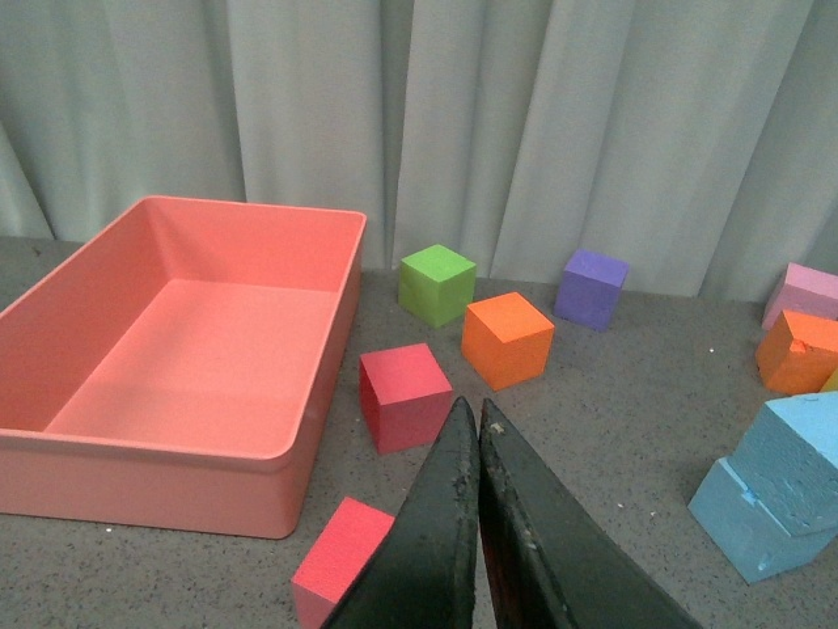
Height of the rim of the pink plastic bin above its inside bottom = 10 cm
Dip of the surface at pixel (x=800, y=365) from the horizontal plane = 84 degrees
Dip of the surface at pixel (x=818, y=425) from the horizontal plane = 3 degrees
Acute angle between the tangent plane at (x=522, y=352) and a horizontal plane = 89 degrees
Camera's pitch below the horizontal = 35 degrees
